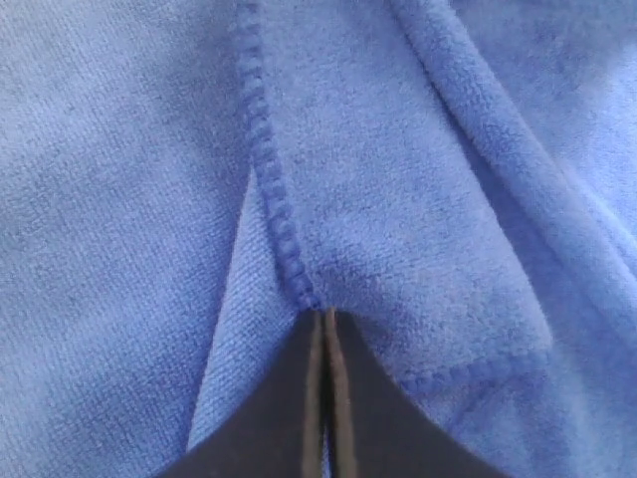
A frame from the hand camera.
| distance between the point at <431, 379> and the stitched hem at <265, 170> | 6.5 centimetres |
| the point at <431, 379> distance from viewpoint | 12.1 centimetres |
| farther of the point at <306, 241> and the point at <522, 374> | the point at <522, 374> |
